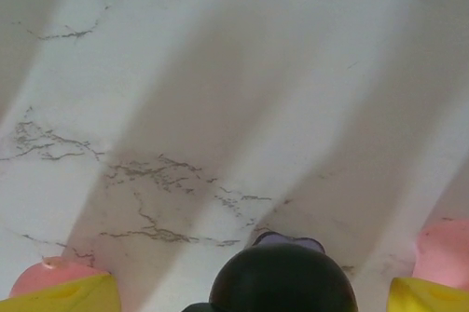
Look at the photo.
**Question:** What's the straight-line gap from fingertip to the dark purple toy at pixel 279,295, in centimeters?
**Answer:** 1.6 centimeters

